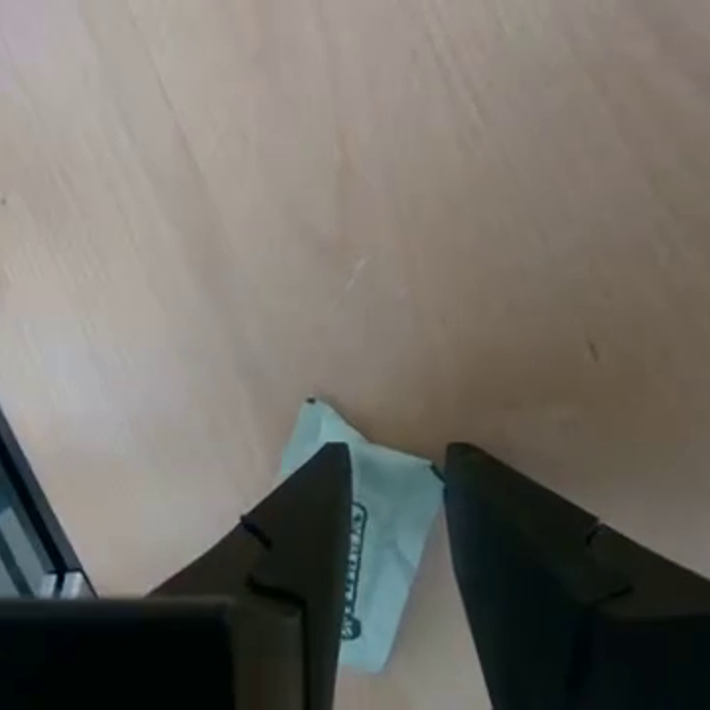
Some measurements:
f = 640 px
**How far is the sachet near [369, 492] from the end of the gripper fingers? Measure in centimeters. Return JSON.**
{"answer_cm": 0.9}

